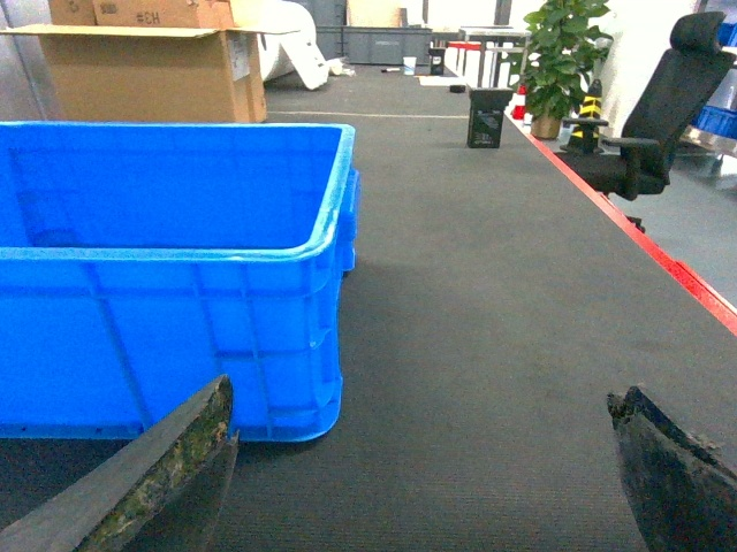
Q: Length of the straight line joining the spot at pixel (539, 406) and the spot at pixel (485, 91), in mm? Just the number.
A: 854
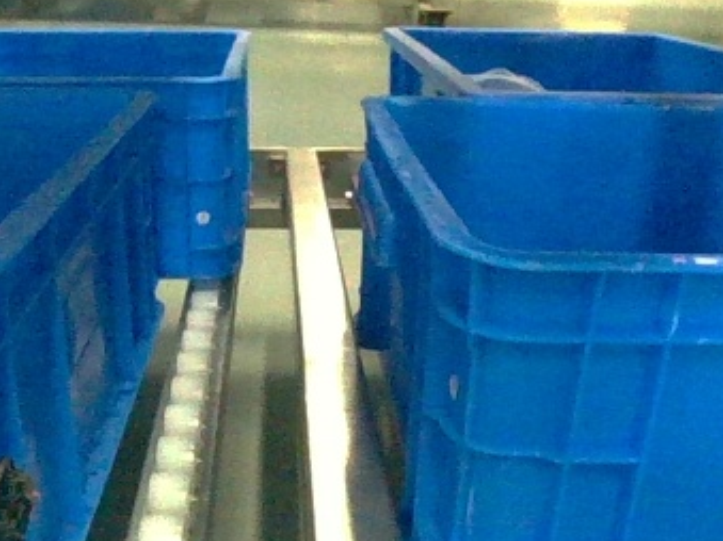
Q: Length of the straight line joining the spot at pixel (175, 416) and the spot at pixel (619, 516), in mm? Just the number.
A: 287
